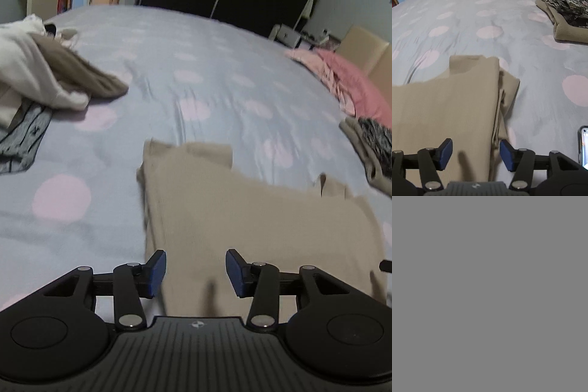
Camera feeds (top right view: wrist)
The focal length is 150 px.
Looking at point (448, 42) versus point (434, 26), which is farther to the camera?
point (434, 26)

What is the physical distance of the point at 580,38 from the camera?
28.2 cm

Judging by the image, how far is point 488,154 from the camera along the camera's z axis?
0.482 feet

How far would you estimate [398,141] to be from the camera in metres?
0.175

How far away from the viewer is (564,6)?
272 millimetres

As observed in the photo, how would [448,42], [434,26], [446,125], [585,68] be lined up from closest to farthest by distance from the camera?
1. [446,125]
2. [585,68]
3. [448,42]
4. [434,26]

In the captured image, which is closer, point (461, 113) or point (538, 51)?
point (461, 113)

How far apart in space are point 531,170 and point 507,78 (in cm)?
16.8

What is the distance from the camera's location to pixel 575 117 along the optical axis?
195mm

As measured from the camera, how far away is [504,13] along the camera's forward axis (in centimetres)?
42.6

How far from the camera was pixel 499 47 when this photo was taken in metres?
0.311

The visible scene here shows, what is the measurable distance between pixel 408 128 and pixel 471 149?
10.3cm

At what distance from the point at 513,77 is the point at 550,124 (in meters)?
0.093

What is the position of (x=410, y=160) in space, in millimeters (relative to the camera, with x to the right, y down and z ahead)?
(-51, 40, 78)

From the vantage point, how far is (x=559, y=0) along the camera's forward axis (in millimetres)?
283

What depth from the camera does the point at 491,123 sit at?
0.161 metres

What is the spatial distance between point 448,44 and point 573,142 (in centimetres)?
34.5

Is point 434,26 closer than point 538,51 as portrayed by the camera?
No

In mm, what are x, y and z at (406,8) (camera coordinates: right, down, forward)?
(-594, -674, 804)

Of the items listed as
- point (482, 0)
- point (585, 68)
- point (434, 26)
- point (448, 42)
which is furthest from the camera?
point (482, 0)

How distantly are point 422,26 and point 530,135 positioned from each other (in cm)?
53.7

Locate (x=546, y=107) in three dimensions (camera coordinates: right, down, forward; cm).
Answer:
(8.6, 1.3, 21.2)

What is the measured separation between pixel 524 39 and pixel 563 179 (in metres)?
0.323
